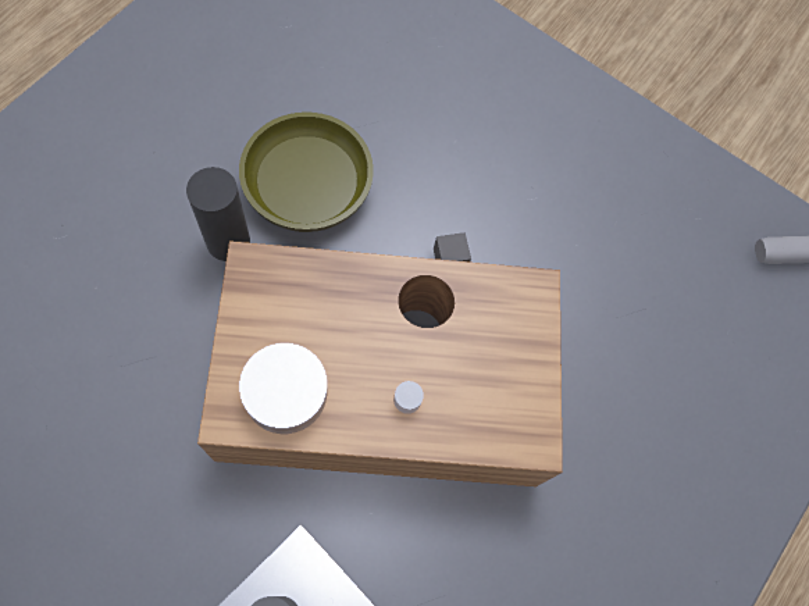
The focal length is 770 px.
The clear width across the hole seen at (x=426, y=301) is 2.9 cm.
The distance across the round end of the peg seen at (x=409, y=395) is 1.4 cm.
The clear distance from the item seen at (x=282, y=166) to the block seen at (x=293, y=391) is 2.8 cm.
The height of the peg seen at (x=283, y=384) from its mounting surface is 1.6 cm.
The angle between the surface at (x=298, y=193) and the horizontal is 0 degrees.
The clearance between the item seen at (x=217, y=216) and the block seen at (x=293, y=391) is 1.4 cm.
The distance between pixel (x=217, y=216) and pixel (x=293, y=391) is 10.6 cm.
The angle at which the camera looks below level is 69 degrees.
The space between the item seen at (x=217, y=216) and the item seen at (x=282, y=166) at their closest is 0.9 cm.
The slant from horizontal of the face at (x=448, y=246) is 1 degree.
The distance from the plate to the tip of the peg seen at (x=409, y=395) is 1.0 cm.
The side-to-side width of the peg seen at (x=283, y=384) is 4.0 cm.
